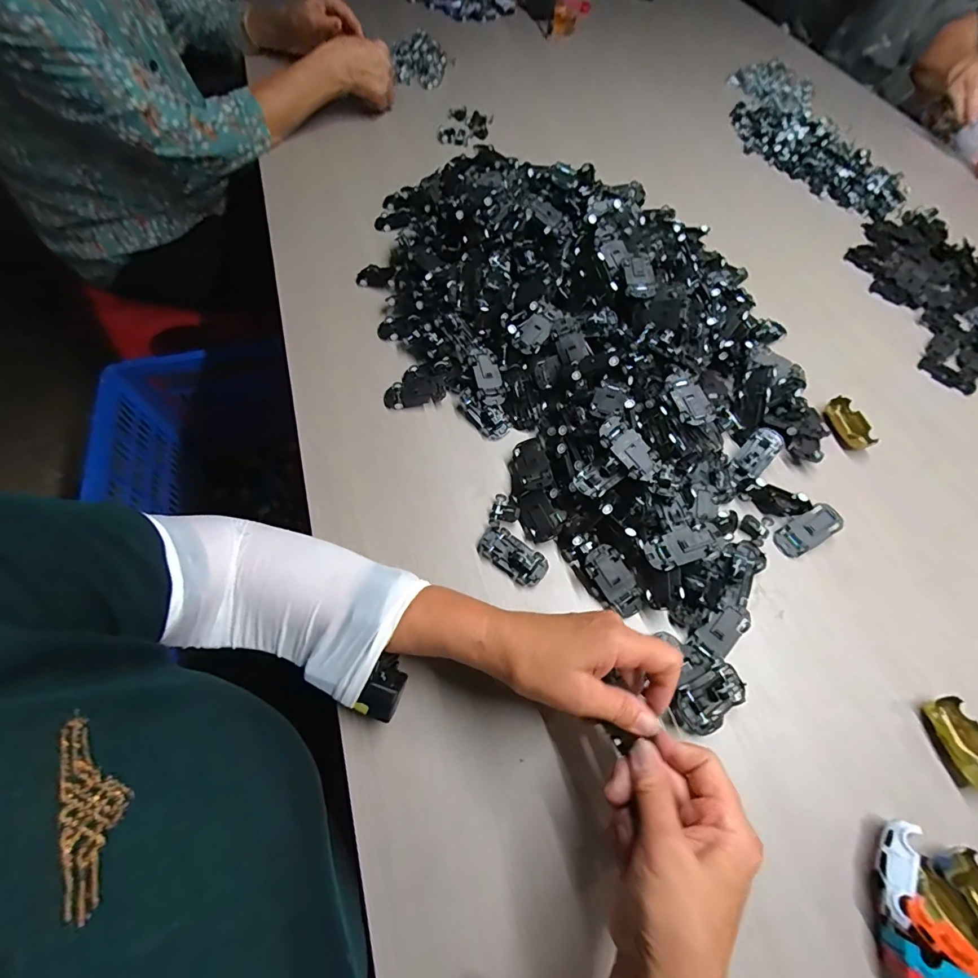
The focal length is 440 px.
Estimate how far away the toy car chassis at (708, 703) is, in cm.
35.2
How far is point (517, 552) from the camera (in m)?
0.397
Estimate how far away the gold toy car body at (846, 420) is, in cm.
49.1
